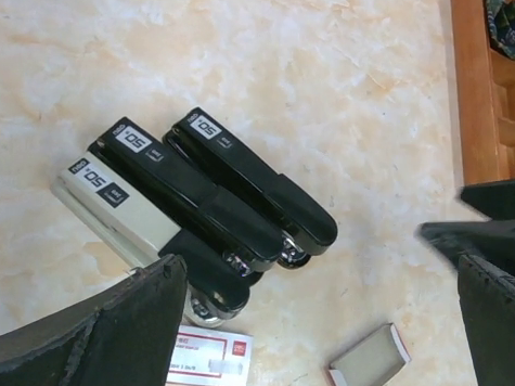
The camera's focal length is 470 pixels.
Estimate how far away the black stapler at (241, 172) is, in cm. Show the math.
Real span ≈ 14.2 cm
Edges: (187, 115), (319, 254)
Apparent span = √((319 − 187)² + (254 − 115)²) = 192 px
Distance from the camera = focal length × real span / apparent span = 470 × 14.2 / 192 = 34.8 cm
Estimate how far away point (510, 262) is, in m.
0.270
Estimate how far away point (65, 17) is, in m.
0.349
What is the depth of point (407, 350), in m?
0.430
